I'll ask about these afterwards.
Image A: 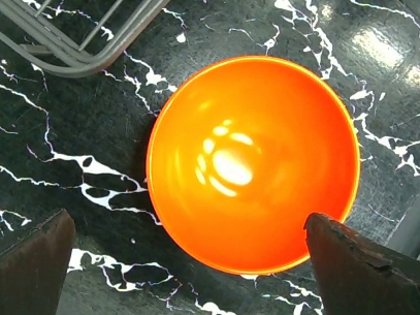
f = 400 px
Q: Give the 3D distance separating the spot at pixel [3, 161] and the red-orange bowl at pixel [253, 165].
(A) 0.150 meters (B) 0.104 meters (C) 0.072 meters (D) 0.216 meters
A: A
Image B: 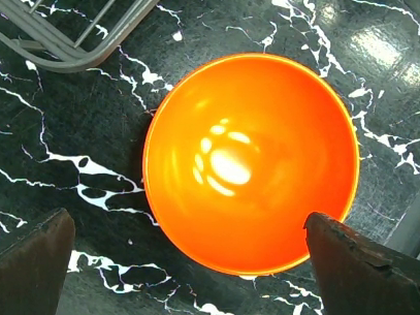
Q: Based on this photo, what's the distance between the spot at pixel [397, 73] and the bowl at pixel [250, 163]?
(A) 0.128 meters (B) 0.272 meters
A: A
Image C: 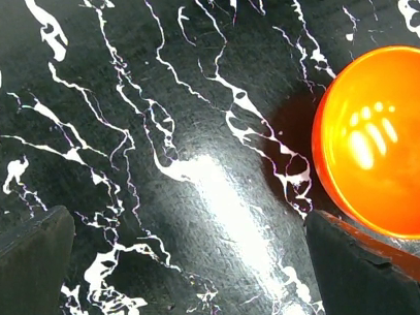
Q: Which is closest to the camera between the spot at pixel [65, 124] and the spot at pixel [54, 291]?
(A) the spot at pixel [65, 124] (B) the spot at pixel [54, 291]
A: B
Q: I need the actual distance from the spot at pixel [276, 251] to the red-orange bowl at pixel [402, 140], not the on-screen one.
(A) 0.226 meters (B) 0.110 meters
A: B
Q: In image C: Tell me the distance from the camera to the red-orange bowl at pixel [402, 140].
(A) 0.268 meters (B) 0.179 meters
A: A
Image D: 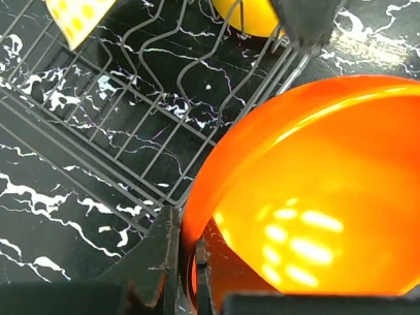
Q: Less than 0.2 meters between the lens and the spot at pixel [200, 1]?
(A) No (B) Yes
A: A
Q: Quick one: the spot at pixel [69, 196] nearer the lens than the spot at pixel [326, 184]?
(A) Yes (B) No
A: B
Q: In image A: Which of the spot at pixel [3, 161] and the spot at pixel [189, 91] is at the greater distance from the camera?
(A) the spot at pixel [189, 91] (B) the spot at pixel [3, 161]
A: B
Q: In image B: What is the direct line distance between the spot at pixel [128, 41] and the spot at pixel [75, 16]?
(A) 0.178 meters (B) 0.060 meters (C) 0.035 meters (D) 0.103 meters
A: C
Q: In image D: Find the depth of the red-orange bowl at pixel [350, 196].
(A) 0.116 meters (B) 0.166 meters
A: B
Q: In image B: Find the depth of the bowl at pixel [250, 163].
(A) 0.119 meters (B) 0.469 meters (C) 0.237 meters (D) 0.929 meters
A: C
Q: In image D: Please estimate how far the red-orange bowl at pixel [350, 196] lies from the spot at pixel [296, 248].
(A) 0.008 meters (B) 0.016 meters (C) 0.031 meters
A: C
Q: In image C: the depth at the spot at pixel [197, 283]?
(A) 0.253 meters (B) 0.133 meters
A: A
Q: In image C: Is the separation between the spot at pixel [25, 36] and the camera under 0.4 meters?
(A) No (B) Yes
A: B
